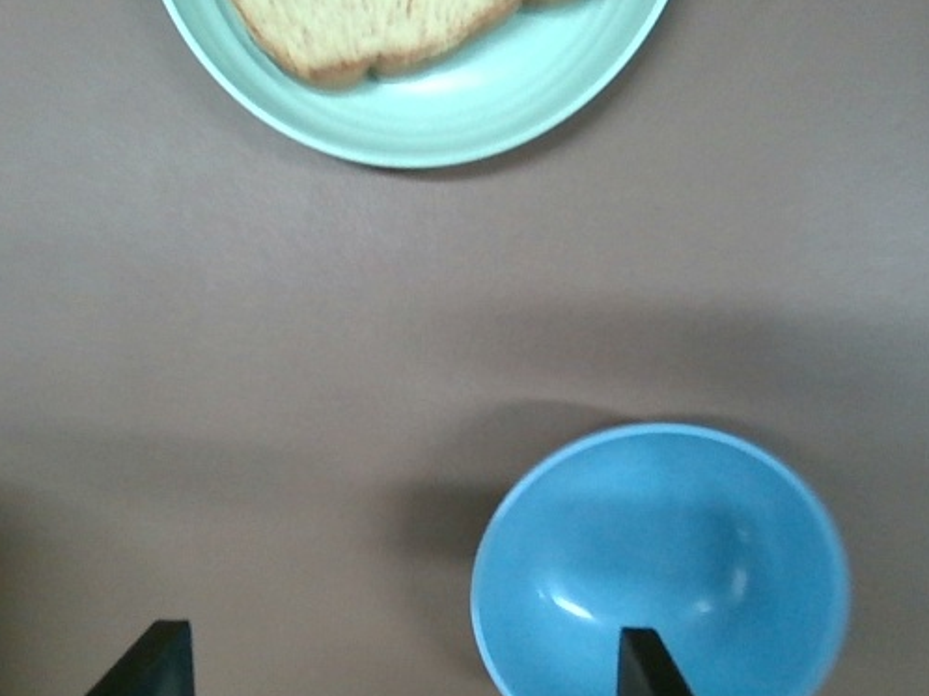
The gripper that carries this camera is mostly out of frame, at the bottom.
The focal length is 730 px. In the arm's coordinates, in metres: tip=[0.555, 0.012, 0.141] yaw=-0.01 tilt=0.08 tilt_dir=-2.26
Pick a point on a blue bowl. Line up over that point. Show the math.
Blue bowl: at (676, 528)
Where the gripper would land: (445, 483)
Error right in the picture ≈ 0.098 m
Error up in the picture ≈ -0.019 m
Picture right, in the arm's axes = (cos(yaw), sin(yaw)) = (cos(-0.01), sin(-0.01)) = (1.000, -0.010)
Picture up, in the arm's axes = (-sin(yaw), cos(yaw)) = (0.010, 1.000)
Move = error right * picture right + error up * picture up = 0.098 * (1.000, -0.010) + (-0.019) * (0.010, 1.000) = (0.098, -0.020) m
Goal = tip + move = (0.555, 0.012) + (0.098, -0.020) = (0.653, -0.008) m
Length of the move = sqrt(0.098^2 + (-0.020)^2) = 0.100 m
Lined up already (within 0.02 m)? 0.100 >= 0.02, so no
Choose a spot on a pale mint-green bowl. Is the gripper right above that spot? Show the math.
Pale mint-green bowl: at (523, 77)
Where the gripper would land: (445, 483)
Error right in the picture ≈ 0.034 m
Error up in the picture ≈ 0.163 m
Picture right, in the arm's axes = (cos(yaw), sin(yaw)) = (cos(-0.01), sin(-0.01)) = (1.000, -0.010)
Picture up, in the arm's axes = (-sin(yaw), cos(yaw)) = (0.010, 1.000)
Move = error right * picture right + error up * picture up = 0.034 * (1.000, -0.010) + 0.163 * (0.010, 1.000) = (0.036, 0.163) m
Goal = tip + move = (0.555, 0.012) + (0.036, 0.163) = (0.591, 0.175) m
Length of the move = sqrt(0.036^2 + 0.163^2) = 0.167 m
Lined up (within 0.02 m)? 0.167 >= 0.02, so no
